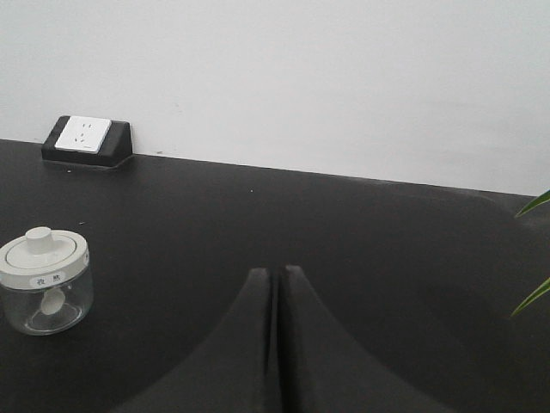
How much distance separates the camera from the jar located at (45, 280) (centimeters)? About 38.2 centimeters
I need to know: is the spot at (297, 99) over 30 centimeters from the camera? Yes
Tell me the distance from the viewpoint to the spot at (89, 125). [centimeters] About 85.7 centimeters
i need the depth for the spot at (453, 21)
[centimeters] About 73.6 centimeters
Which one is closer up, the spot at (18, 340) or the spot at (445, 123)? The spot at (18, 340)
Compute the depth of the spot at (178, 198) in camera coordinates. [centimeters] About 72.1 centimeters
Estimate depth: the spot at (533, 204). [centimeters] About 54.2 centimeters
